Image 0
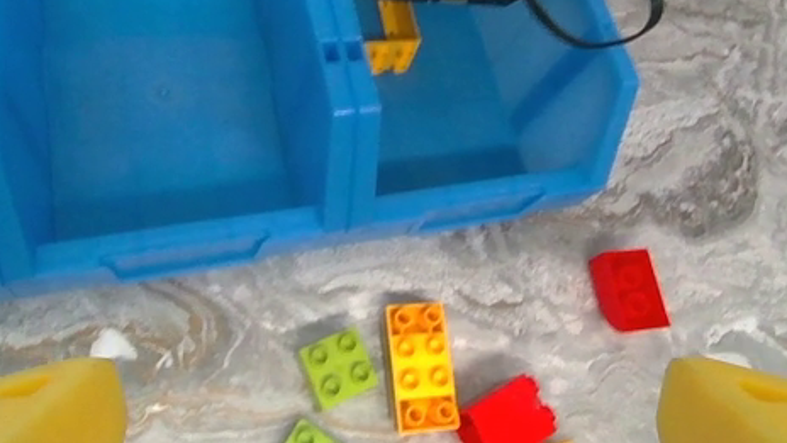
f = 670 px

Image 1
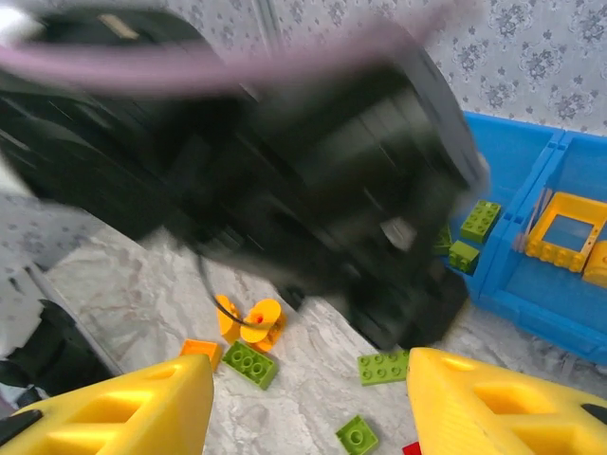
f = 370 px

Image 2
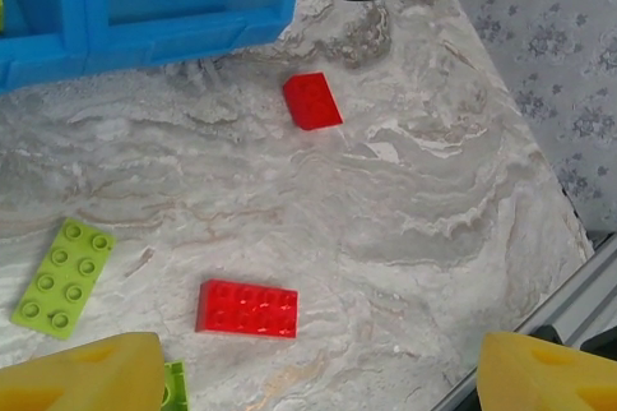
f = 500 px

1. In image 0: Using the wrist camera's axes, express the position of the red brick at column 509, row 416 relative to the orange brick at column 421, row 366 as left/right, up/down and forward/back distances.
43mm to the right, 22mm down and 12mm back.
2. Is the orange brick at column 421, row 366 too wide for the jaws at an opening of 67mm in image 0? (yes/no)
No.
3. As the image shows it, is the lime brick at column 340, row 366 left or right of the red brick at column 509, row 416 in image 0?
Left.
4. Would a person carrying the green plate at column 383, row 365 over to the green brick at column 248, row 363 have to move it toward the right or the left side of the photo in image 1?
Left.
